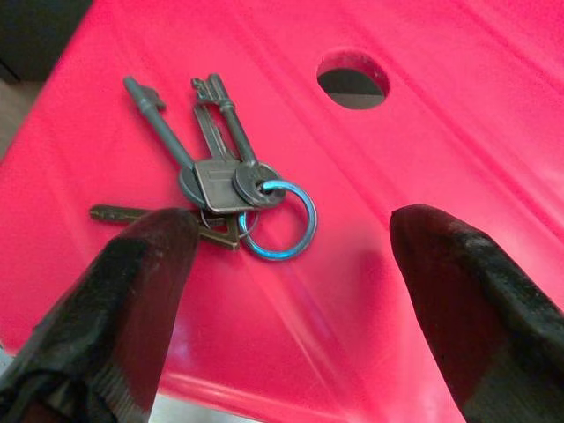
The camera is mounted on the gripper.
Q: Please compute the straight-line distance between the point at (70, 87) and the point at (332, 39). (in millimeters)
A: 110 mm.
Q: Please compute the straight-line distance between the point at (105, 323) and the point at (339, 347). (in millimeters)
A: 69 mm.
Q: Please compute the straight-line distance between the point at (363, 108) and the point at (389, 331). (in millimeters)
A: 90 mm.
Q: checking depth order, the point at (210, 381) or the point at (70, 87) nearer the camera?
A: The point at (210, 381).
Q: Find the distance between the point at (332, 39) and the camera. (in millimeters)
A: 156 mm.
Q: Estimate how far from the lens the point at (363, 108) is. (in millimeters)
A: 150 mm.
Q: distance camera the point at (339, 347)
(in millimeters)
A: 103 mm.
